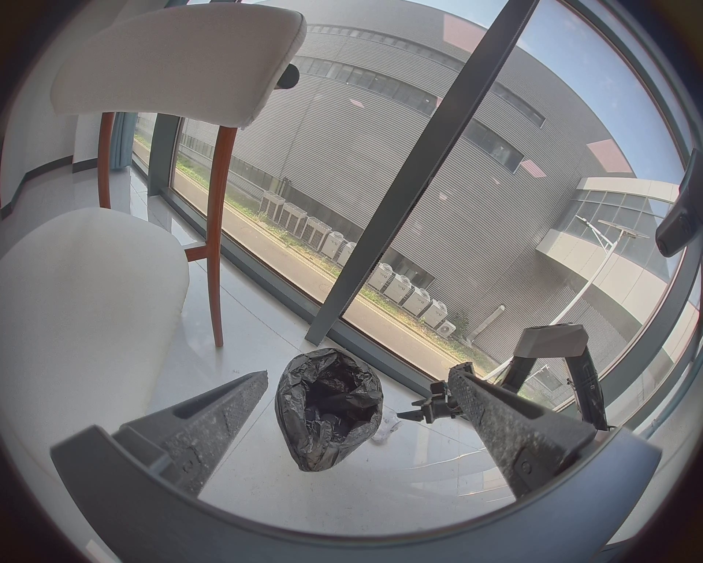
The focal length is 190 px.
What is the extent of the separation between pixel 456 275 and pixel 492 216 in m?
0.229

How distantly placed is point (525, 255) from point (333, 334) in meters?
0.775

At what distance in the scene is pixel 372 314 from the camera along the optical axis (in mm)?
775

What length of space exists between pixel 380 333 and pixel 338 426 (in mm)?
481

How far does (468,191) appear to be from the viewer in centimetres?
49.2

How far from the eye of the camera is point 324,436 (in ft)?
0.941

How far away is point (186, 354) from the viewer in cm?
44.3

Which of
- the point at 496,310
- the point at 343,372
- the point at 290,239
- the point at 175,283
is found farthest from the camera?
the point at 290,239

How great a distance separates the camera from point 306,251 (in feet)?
2.495

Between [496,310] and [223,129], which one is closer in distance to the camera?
[223,129]

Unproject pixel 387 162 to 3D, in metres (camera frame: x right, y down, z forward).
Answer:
(0.112, -0.368, 0.523)

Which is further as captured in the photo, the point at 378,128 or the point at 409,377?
the point at 409,377

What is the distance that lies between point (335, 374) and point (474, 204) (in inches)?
25.21

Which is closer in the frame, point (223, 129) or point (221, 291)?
point (223, 129)

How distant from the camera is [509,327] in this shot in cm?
60.6

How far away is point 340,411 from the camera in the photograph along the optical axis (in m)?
0.389

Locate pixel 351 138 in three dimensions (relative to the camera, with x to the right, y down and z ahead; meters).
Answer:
(0.002, -0.463, 0.525)

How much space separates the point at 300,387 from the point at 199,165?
121.5 centimetres

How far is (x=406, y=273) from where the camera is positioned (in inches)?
26.01

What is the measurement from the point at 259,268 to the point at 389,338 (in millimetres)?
660

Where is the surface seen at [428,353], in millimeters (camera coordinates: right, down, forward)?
(337, 312, 758)

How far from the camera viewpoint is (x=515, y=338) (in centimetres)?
61.1

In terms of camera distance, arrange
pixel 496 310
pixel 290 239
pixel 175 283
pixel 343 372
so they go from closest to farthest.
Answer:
pixel 175 283, pixel 343 372, pixel 496 310, pixel 290 239
